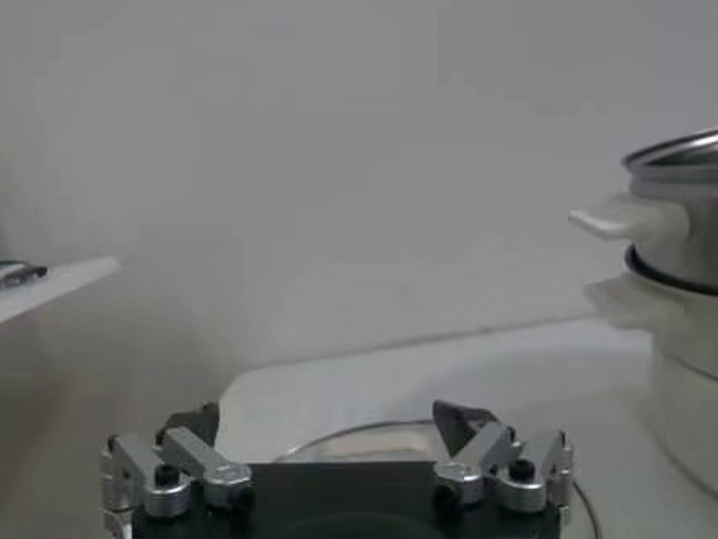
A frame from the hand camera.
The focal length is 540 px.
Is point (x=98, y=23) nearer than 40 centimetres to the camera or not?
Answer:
no
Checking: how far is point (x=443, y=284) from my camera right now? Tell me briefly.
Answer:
The camera sees point (x=443, y=284) at a depth of 72.6 centimetres.
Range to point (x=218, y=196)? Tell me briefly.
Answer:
The camera depth at point (x=218, y=196) is 71.6 centimetres.
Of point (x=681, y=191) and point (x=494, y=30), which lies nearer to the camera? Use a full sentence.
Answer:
Measured from the camera, the closer of point (x=681, y=191) and point (x=494, y=30) is point (x=681, y=191).
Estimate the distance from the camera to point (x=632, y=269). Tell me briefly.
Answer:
The photo places point (x=632, y=269) at a depth of 39.5 centimetres.
